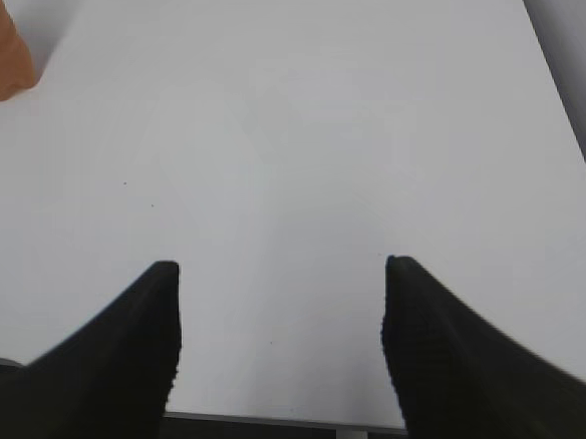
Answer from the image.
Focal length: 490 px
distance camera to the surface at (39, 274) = 34.8 cm
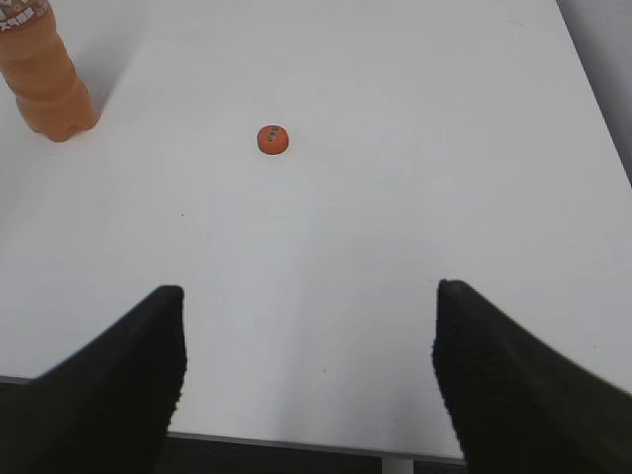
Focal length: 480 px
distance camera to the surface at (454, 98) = 51.3 cm
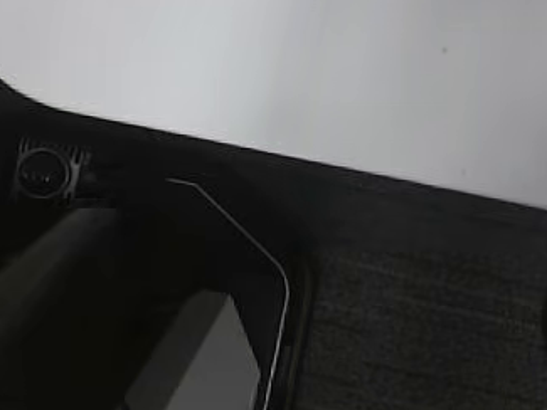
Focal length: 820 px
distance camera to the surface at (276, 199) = 99.6 cm
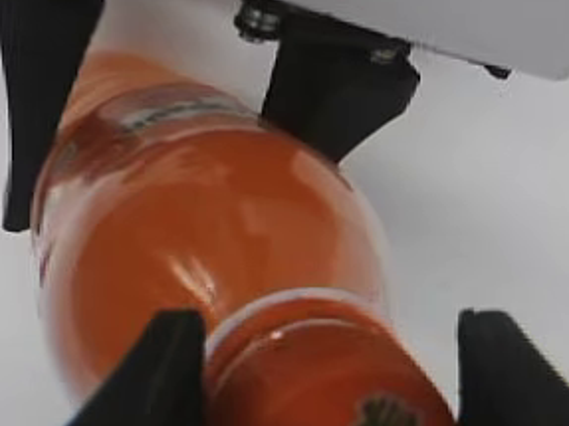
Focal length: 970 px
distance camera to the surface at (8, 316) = 32.6 cm
